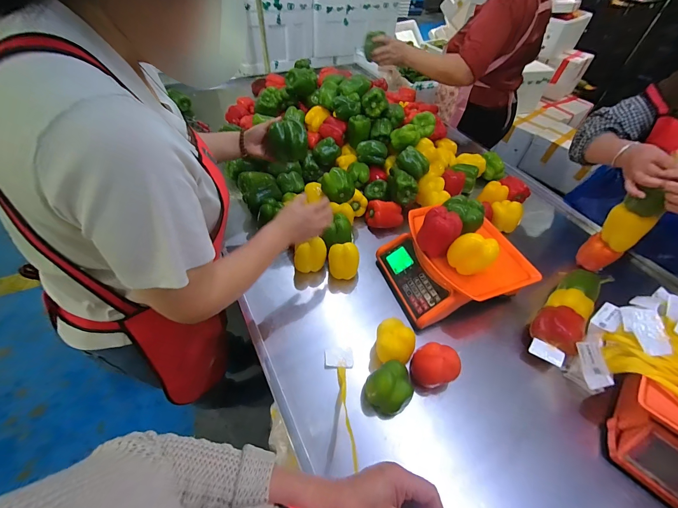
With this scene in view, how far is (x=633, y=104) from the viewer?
0.823 meters

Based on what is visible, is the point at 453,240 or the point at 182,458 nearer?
the point at 182,458

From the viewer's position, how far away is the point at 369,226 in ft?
3.038

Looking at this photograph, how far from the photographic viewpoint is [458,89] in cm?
137.9

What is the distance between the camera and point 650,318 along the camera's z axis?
0.587 metres

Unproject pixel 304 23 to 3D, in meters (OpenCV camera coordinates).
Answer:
(-0.213, -1.432, 1.880)

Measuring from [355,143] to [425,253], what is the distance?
1.741ft

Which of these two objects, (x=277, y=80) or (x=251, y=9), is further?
(x=251, y=9)

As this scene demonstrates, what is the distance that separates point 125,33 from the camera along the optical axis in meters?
0.361

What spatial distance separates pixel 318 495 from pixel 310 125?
3.581 feet

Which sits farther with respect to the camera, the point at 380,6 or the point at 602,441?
the point at 380,6

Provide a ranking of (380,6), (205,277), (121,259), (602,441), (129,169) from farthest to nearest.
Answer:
(380,6)
(602,441)
(205,277)
(121,259)
(129,169)

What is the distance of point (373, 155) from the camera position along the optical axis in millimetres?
1009

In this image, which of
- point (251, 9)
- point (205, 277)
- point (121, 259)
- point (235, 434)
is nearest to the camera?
point (121, 259)

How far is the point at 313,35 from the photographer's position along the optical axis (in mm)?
1949

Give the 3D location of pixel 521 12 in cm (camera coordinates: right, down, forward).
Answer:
(68.3, -90.3, 113.2)

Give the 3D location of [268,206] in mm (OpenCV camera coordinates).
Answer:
(-190, -128, 815)

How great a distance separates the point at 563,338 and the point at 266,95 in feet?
3.918

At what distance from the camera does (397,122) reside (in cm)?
104.6

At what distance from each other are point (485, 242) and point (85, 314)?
741 mm

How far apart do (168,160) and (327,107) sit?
2.965 ft

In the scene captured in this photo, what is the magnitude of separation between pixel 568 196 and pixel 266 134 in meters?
1.091

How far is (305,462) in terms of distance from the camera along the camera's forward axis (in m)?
0.502
